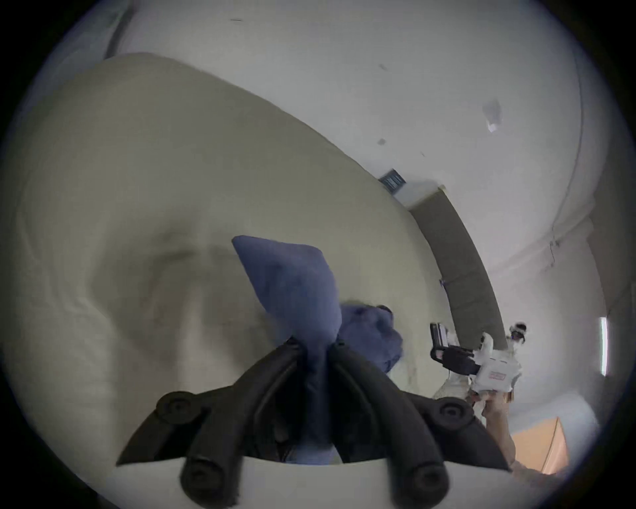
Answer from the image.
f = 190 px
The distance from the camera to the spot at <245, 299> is 23.5 centimeters.
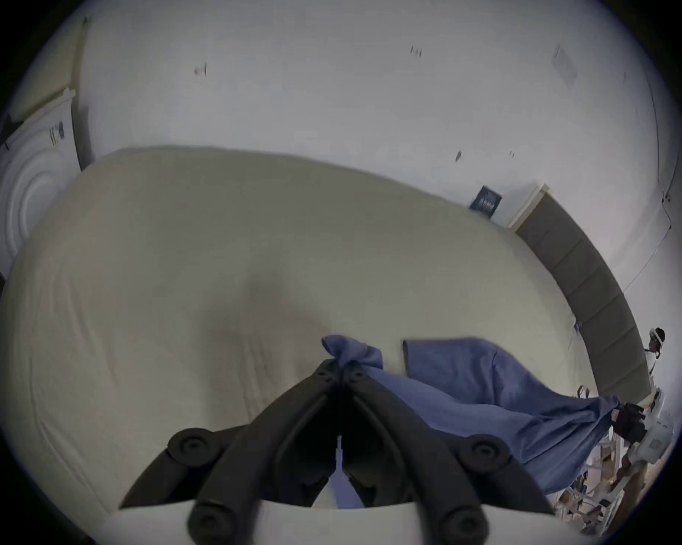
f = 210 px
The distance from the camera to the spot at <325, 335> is 26.5 centimeters.
